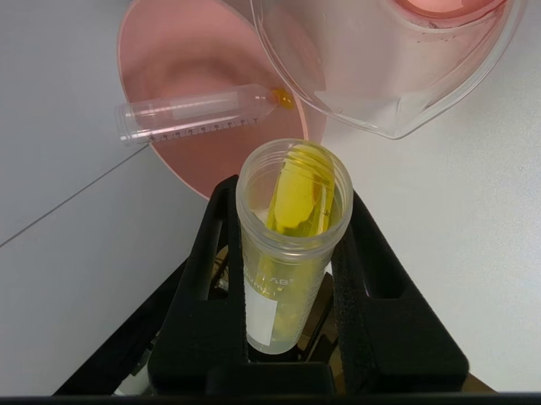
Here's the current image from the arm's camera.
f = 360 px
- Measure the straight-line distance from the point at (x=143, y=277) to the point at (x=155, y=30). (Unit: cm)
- About 54.1 centimetres, straight-line.
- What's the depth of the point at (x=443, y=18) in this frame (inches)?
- 7.5 inches or so.
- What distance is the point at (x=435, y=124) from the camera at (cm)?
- Its depth is about 23.2 centimetres.
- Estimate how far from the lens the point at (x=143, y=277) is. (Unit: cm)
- 68.0 centimetres, roughly.
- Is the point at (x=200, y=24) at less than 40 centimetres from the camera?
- yes
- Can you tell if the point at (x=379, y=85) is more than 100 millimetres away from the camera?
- yes
